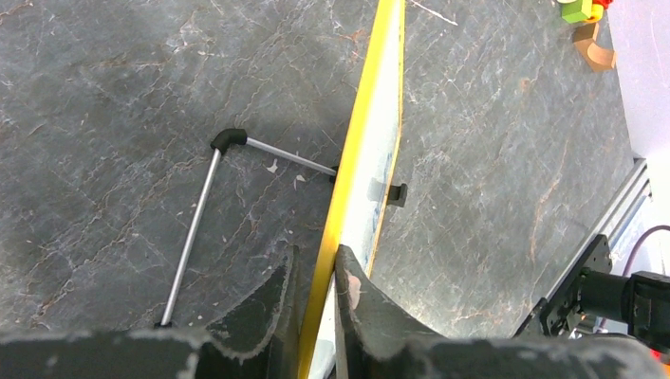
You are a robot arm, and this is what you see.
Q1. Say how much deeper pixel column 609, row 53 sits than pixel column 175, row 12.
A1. 34.4 centimeters

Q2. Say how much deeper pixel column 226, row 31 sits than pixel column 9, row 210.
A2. 6.9 centimeters

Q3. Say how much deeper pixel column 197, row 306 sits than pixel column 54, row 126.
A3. 5.1 centimeters

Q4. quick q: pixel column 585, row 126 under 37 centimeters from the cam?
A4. no

